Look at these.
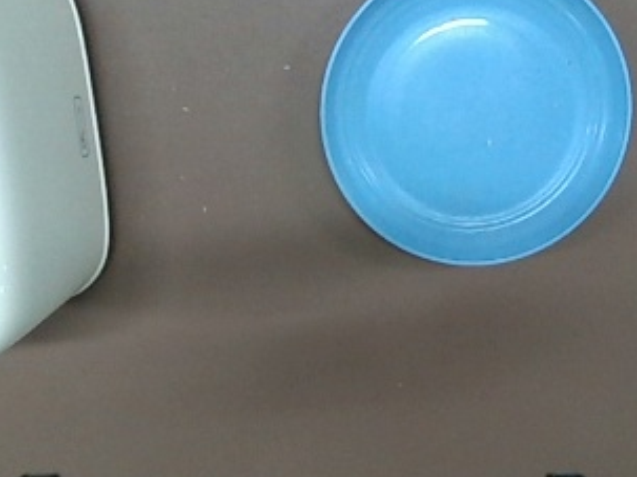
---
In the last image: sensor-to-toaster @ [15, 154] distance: 41 cm
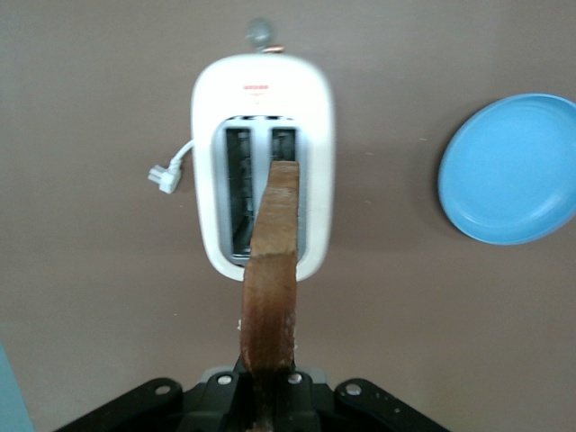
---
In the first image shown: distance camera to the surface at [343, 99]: 52 cm
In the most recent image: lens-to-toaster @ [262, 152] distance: 32 cm
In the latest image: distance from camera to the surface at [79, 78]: 45 cm
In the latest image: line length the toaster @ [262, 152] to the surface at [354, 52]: 21 cm
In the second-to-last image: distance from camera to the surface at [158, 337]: 58 cm
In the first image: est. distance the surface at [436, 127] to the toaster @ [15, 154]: 26 cm
